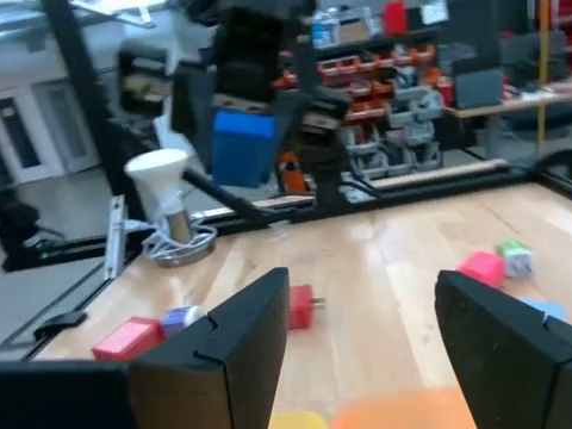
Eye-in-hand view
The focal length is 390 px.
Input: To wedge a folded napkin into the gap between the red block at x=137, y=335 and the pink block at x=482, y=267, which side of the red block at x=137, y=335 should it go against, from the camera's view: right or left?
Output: Right
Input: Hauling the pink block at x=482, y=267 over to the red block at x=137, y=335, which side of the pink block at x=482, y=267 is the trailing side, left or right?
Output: Right
